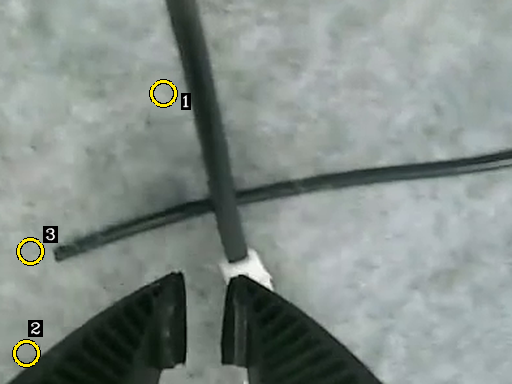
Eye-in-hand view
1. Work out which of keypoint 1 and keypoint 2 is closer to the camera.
keypoint 1
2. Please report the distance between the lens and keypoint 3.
around 13.8 cm
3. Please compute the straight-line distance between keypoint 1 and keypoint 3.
around 5.1 cm
